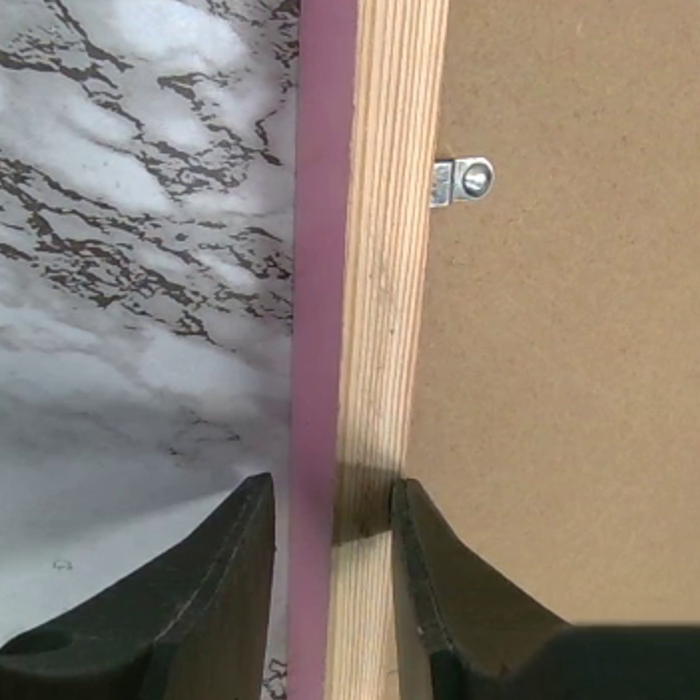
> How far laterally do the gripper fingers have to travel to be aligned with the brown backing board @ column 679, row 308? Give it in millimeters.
right by 81 mm
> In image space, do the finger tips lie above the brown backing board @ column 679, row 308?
no
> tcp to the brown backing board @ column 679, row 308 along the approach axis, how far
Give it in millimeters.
52 mm
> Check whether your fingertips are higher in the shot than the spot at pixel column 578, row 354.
no
